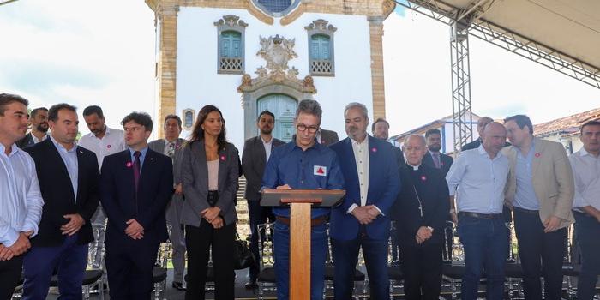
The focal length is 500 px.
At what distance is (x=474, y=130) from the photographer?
98.8 ft

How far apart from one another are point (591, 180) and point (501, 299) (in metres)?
1.64

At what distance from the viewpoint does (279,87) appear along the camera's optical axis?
1714 cm

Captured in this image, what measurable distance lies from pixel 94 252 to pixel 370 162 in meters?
3.09

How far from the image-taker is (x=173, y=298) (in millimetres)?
5461

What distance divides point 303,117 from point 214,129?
1.11m

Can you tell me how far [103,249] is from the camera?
508 cm

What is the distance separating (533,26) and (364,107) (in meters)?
9.87

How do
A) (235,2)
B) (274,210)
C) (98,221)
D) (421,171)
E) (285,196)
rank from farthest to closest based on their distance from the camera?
(235,2), (98,221), (421,171), (274,210), (285,196)

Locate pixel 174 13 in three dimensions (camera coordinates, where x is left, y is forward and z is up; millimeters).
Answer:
(4225, 16703, 4600)

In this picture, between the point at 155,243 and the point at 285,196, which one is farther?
the point at 155,243

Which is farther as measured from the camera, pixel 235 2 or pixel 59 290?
pixel 235 2

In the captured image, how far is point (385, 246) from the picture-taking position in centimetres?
422

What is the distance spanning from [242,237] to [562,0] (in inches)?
331

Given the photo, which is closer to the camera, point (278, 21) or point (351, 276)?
point (351, 276)

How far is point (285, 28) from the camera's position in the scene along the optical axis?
17406mm

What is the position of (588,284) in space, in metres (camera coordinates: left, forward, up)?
(-2.83, 4.88, -1.32)

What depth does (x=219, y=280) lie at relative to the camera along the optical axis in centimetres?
435

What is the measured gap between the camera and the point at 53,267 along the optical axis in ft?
13.4

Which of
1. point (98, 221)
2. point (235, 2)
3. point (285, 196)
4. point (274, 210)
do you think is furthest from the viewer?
point (235, 2)

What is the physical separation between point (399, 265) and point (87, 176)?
3290 mm

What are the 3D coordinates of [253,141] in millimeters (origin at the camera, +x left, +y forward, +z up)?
(586, 6230, 113)

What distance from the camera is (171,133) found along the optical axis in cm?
630
